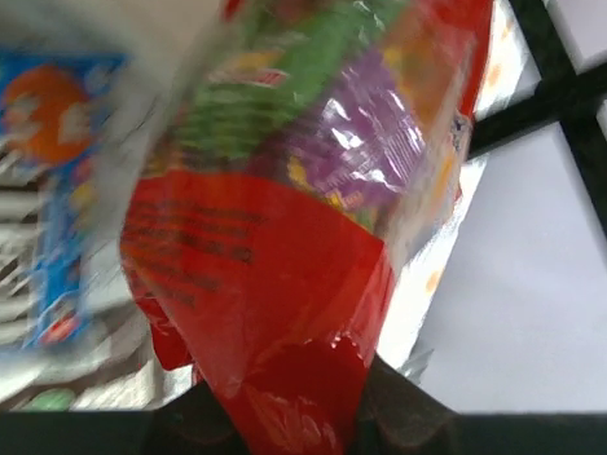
Query: Which one's further back, the spot at pixel (414, 14) or the spot at pixel (309, 166)? Answer in a sentence.
Result: The spot at pixel (414, 14) sits farther back.
Query: Please give distance of the spot at pixel (470, 325) from the red bag at (302, 208). Tell me briefly.
Result: Roughly 63.1cm in a straight line.
Query: the red bag at (302, 208) vs the spot at pixel (470, 325), which is further away
Answer in a sentence.
Result: The spot at pixel (470, 325) is further away.
